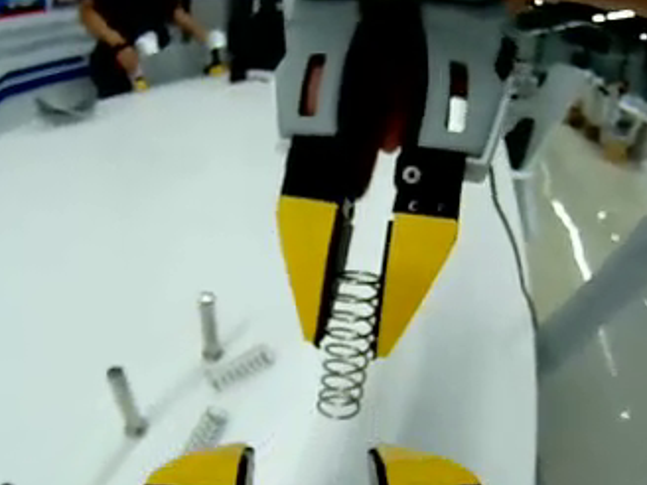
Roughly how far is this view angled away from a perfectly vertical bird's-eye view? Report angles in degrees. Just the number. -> 60
